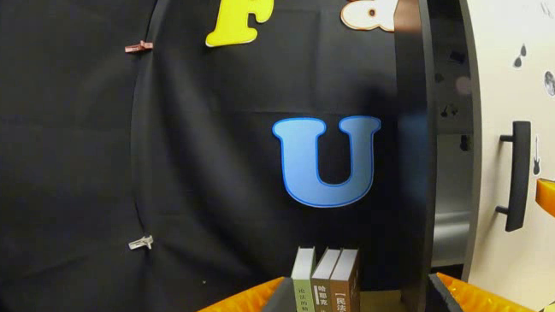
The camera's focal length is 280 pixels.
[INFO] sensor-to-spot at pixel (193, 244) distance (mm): 869
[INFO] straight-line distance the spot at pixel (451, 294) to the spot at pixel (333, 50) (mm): 828
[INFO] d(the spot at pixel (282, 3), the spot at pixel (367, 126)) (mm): 553
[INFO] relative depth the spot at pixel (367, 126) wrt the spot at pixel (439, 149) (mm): 157
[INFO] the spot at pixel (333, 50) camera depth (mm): 784
